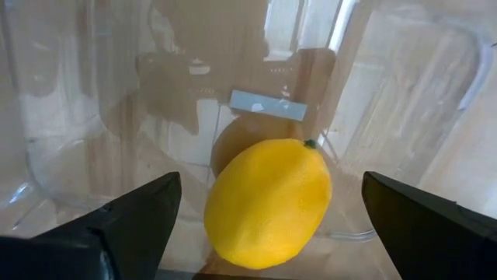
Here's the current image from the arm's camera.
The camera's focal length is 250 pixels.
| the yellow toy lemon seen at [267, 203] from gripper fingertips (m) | 0.012 |
